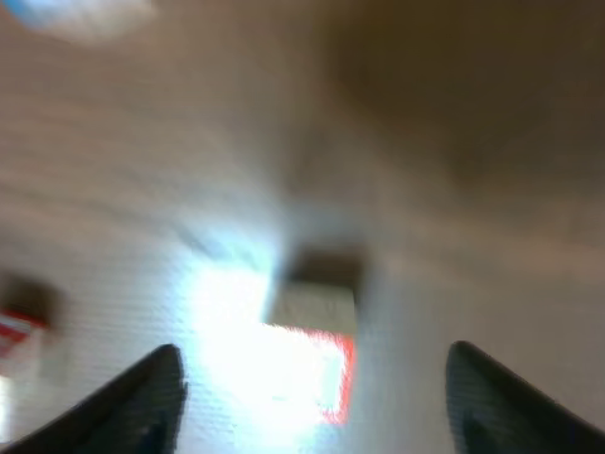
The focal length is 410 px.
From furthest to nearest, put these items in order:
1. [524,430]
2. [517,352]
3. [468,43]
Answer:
1. [517,352]
2. [468,43]
3. [524,430]

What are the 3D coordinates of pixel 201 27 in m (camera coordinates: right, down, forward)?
(-0.034, -0.068, 0.138)

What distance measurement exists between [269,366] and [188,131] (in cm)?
8.6

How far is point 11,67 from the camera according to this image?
149mm

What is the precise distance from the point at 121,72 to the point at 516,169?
0.142 m

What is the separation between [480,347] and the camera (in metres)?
0.156

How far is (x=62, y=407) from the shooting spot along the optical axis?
0.613 ft

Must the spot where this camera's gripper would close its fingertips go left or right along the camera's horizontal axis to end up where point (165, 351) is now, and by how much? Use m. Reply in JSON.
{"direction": "left", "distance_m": 0.031}

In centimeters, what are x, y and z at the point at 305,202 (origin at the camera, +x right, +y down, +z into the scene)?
(0.1, -0.9, 14.9)

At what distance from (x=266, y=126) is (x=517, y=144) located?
86mm

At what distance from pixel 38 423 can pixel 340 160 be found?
0.604 feet

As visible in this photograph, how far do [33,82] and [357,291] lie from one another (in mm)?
142

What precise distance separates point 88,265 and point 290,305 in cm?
8.4

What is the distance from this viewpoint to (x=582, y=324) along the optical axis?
14.9 centimetres

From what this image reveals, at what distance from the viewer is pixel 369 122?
0.458ft

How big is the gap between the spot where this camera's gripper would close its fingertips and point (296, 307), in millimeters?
59

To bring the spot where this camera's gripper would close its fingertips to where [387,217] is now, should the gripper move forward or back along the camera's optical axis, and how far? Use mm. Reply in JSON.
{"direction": "forward", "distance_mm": 52}

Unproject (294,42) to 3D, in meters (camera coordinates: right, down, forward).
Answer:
(-0.003, -0.062, 0.136)

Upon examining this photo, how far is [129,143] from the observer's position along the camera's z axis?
15.1 cm

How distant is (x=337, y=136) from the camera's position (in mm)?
142

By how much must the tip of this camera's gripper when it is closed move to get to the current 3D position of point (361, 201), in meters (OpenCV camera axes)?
(0.020, -0.044, 0.052)

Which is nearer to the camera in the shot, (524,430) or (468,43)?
(524,430)

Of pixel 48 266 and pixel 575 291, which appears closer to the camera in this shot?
pixel 575 291

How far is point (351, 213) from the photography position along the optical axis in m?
0.148

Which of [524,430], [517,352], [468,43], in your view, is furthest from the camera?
[517,352]

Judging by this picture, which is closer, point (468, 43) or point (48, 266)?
point (468, 43)

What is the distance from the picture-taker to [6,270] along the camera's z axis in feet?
0.562
